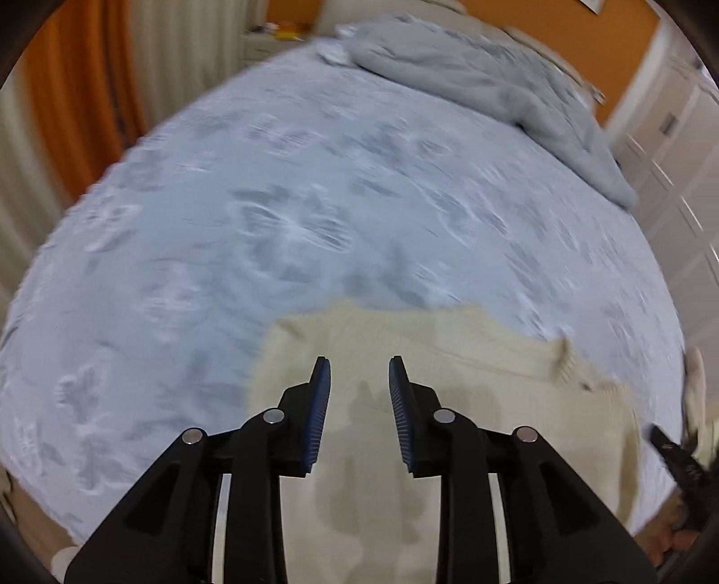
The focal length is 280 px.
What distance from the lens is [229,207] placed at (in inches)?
10.87

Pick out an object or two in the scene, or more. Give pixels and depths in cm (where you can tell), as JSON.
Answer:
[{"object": "cream knitted garment", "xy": [449, 404]}, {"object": "cream sweater", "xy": [449, 359], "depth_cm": 23.5}]

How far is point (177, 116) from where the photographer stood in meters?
0.372

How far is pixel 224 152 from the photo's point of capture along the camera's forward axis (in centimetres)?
32.7

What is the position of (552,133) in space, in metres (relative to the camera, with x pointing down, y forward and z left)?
(-0.569, 0.684, -0.694)

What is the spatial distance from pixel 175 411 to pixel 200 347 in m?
0.058

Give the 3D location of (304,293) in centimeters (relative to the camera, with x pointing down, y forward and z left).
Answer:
(0.1, 24.4, 4.8)

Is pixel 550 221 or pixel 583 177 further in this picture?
pixel 583 177

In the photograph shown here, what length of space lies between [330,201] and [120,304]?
258 millimetres

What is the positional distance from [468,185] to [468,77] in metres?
0.672

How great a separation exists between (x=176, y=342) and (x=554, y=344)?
39.6cm

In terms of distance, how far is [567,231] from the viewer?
438 millimetres

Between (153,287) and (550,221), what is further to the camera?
(550,221)

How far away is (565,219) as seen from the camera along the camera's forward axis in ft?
1.519

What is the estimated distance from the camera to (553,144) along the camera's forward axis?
704 millimetres

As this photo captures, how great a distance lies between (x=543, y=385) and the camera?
0.235m

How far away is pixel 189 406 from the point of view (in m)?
0.172

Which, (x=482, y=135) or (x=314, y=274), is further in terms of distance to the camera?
(x=482, y=135)
